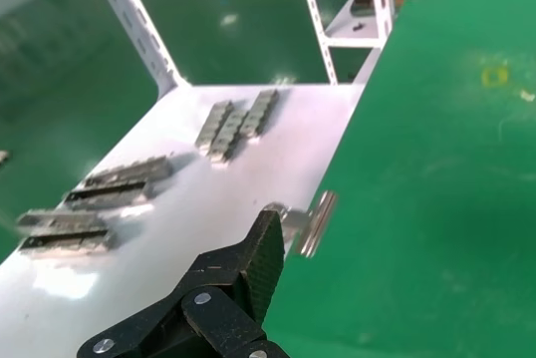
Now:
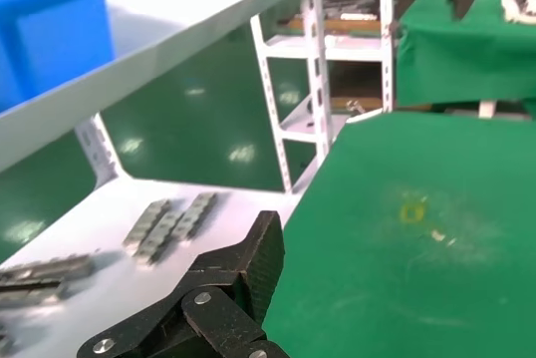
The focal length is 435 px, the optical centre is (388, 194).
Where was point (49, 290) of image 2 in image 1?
[137, 190]
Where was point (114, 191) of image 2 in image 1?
[176, 100]
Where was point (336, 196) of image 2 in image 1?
[408, 69]
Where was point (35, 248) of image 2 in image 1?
[116, 155]
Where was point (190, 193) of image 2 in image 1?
[251, 93]
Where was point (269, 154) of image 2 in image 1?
[315, 70]
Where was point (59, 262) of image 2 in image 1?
[140, 165]
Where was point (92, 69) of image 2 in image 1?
out of view
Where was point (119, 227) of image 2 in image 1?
[188, 131]
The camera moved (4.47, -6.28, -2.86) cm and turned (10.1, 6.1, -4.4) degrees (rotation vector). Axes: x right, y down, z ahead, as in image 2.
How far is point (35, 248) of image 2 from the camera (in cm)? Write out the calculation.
Match in image 1: (116, 155)
Lens distortion: small
Corrected for the turn = (116, 155) rotated by (-10.1, -6.1, 4.4) degrees = (49, 208)
Shift in y = 208 - 248 = -40 px
Pixels from centre = 208 - 194 = 14 px
Depth = (focal length * move down - pixels from centre * move ahead) / shift = (435 * (-6.28) - 14 * (-2.86)) / (-40) = (-2731.8 - (-40.04)) / (-40) = -2691.76 / (-40) = 67.3 cm
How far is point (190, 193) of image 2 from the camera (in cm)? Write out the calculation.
Match in image 1: (251, 93)
Lens distortion: small
Corrected for the turn = (251, 93) rotated by (-10.1, -6.1, 4.4) degrees = (208, 157)
Shift in y = 157 - 193 = -36 px
Pixels from centre = 157 - 194 = -37 px
Depth = (focal length * move down - pixels from centre * move ahead) / shift = (435 * (-6.28) - (-37) * (-2.86)) / (-36) = (-2731.8 - 105.82) / (-36) = -2837.62 / (-36) = 78.8 cm
